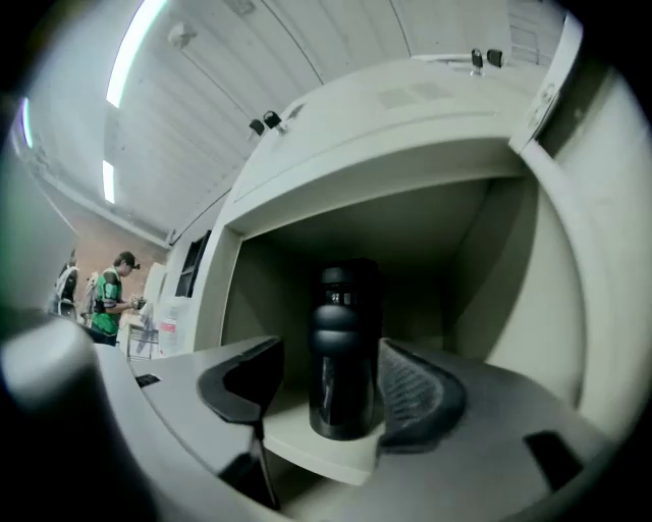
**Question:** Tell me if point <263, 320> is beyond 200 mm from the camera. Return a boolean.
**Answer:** False

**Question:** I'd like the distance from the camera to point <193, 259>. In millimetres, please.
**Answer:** 2595 mm

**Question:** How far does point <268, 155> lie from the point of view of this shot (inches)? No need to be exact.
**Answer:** 7 in

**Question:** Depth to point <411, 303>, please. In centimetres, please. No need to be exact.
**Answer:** 40 cm

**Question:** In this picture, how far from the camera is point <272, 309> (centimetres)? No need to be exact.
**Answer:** 18 cm

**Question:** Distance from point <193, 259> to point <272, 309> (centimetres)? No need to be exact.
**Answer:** 365 cm

